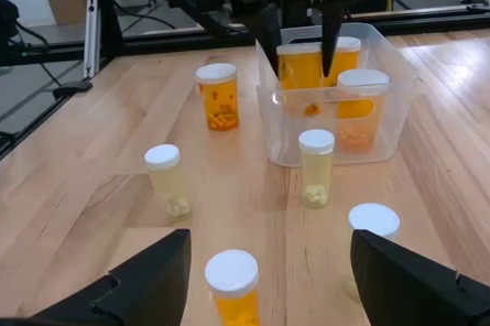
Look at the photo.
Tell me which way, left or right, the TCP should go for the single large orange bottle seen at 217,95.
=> Left.
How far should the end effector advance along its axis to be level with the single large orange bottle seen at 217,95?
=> Approx. 299 millimetres.
